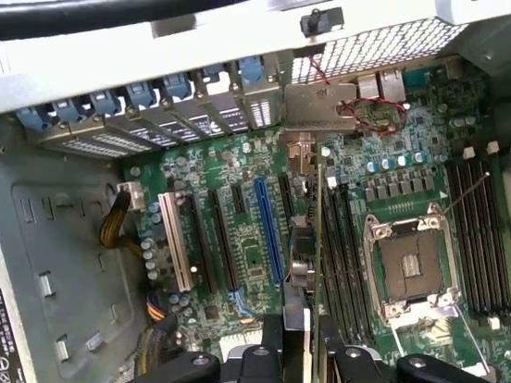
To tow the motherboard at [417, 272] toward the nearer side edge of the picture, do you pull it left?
no
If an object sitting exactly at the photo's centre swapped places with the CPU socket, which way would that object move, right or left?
right
